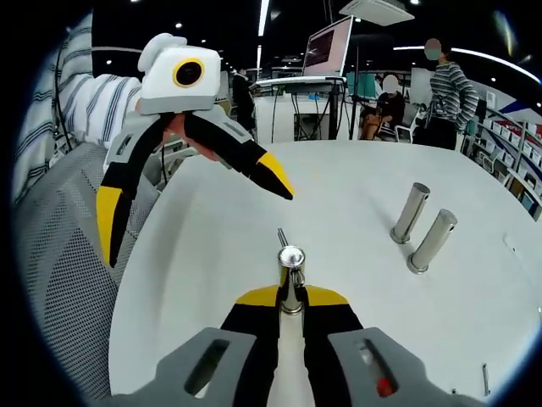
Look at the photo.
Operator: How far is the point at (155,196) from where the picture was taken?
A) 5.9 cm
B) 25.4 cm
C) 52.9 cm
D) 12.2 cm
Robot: B
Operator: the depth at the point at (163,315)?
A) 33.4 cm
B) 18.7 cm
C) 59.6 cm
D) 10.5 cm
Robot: D
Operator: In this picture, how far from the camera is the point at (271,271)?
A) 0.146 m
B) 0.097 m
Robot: A
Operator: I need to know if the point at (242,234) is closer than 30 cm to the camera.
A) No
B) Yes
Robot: B
